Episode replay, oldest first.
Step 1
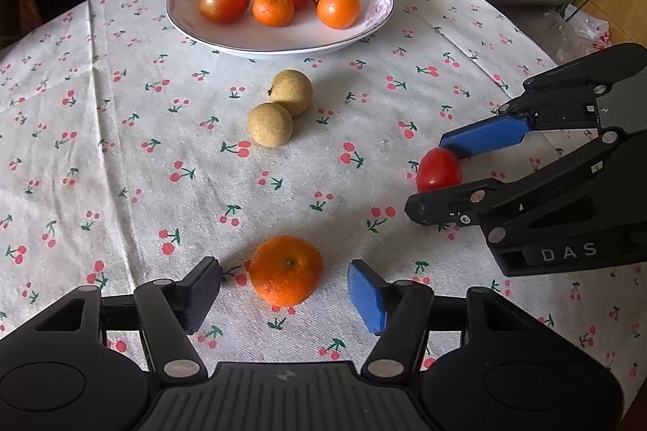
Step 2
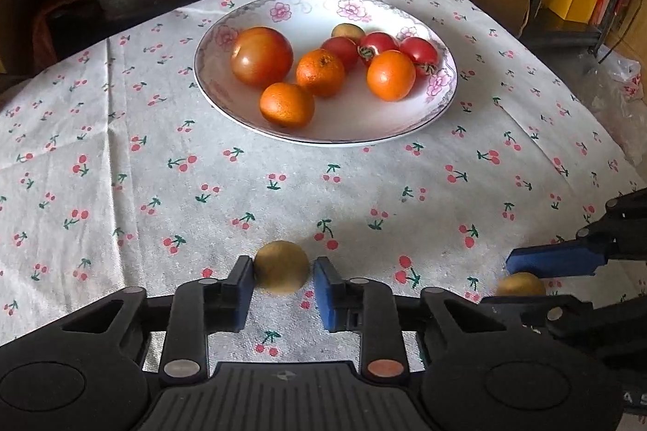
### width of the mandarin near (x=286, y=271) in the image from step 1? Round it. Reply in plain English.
To grasp the mandarin near (x=286, y=271) in the image from step 1, the gripper must open about 0.03 m.

